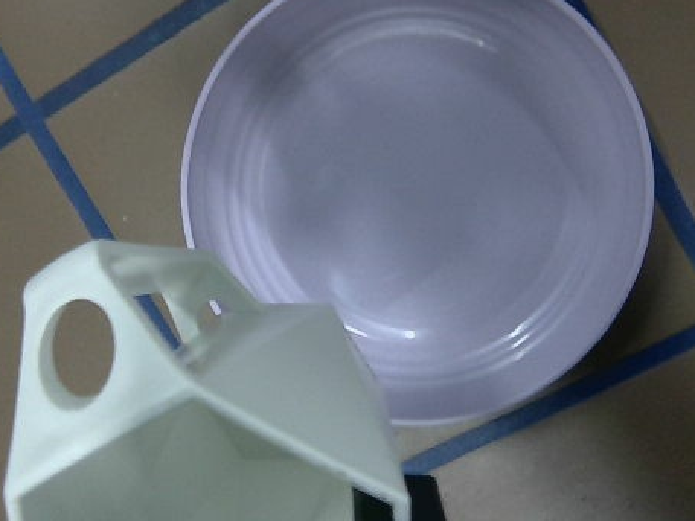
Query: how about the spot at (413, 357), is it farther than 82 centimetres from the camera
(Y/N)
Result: N
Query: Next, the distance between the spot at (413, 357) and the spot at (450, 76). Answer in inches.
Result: 5.1 inches
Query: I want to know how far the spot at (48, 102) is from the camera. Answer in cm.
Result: 33.3 centimetres
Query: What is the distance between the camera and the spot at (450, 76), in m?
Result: 0.307 metres
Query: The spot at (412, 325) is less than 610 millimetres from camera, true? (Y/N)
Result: Y
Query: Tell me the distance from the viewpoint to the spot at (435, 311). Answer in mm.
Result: 327 millimetres
